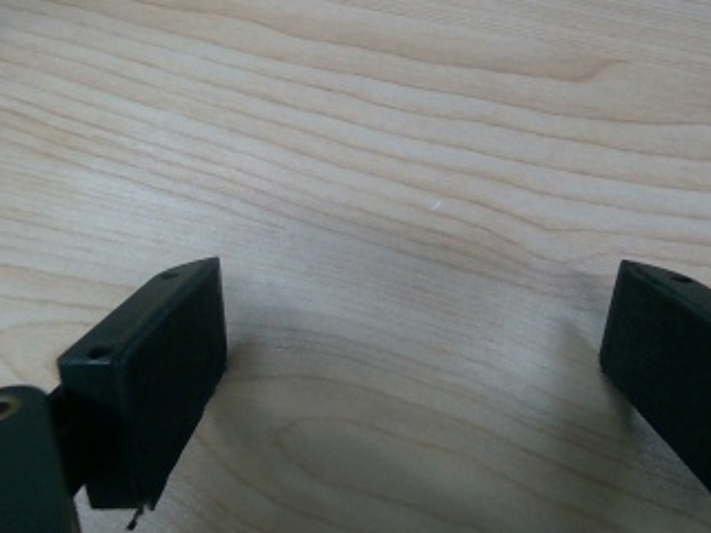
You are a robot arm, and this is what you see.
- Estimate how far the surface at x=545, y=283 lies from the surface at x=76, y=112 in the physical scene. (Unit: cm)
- 13.4cm.
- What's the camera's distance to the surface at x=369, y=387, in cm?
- 10.0cm.
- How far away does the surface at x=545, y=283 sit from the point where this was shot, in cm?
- 11.0cm.
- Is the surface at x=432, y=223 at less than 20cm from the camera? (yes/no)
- Yes.
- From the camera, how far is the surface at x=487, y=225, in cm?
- 11.7cm.
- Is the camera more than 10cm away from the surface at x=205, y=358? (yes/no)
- No.
